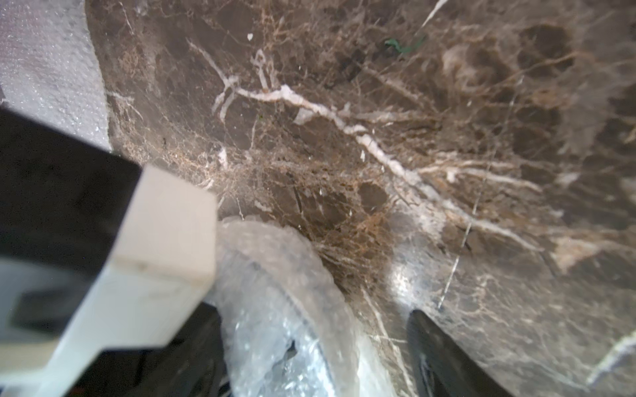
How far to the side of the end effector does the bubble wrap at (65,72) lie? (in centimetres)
27.7 left

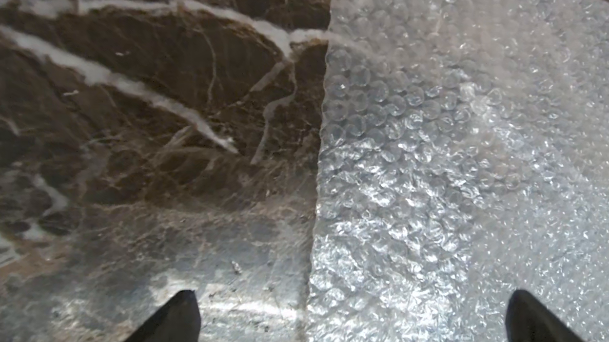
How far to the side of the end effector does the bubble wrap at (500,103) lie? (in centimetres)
8.8 right

